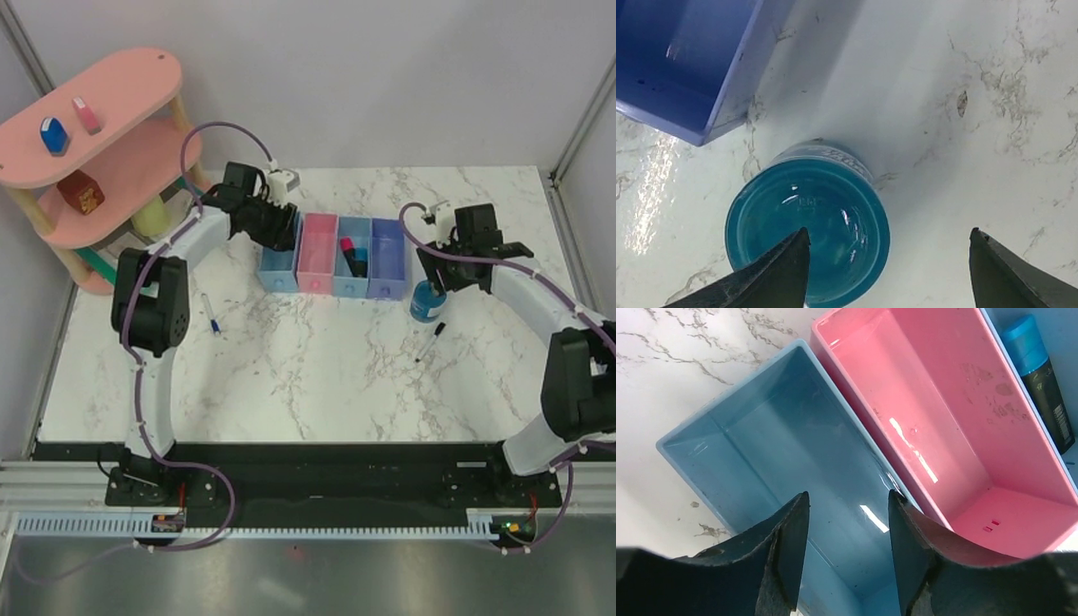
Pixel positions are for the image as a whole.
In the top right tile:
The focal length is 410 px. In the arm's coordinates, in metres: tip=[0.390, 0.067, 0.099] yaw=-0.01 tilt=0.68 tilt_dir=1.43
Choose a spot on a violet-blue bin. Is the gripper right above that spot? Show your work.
Violet-blue bin: at (675, 16)
Spot straight below the gripper: (884, 230)
Offset right in the picture ≈ -0.096 m
Offset up in the picture ≈ 0.092 m
Picture right, in the arm's axes = (cos(yaw), sin(yaw)) = (cos(-0.01), sin(-0.01)) = (1.000, -0.010)
Picture up, in the arm's axes = (-sin(yaw), cos(yaw)) = (0.010, 1.000)
Move = offset right · picture right + offset up · picture up = -0.096 · (1.000, -0.010) + 0.092 · (0.010, 1.000) = (-0.095, 0.093) m
New position = tip + move = (0.390, 0.067) + (-0.095, 0.093) = (0.295, 0.160) m
Distance to move = √((-0.095)² + 0.093²) = 0.133 m
Lined up (within 0.02 m)? 0.133 ≥ 0.02, so no
